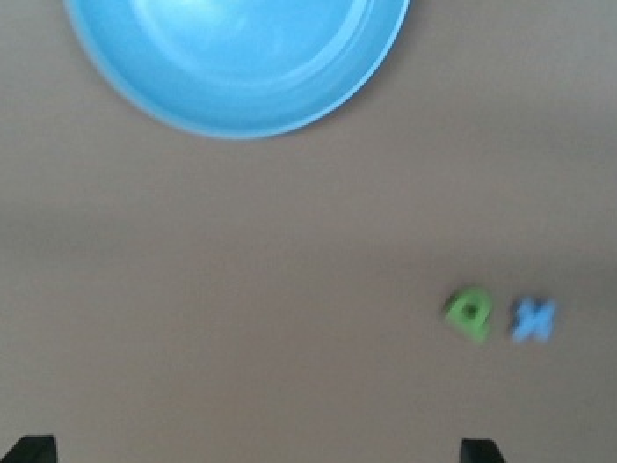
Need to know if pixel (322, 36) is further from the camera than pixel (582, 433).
No.
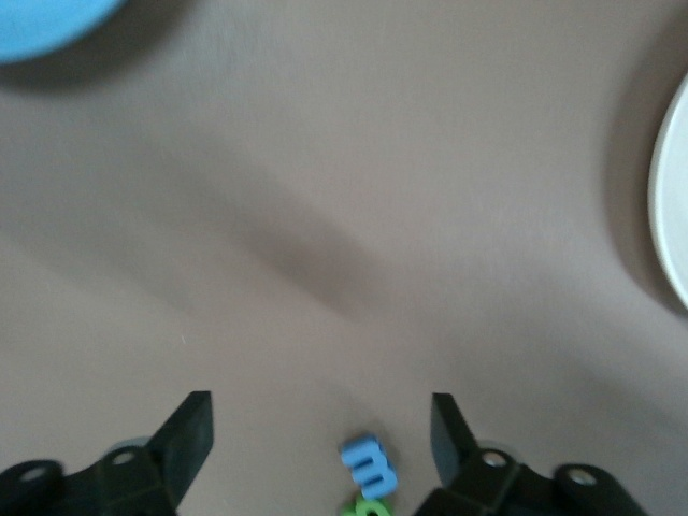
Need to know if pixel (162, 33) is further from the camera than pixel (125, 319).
No.
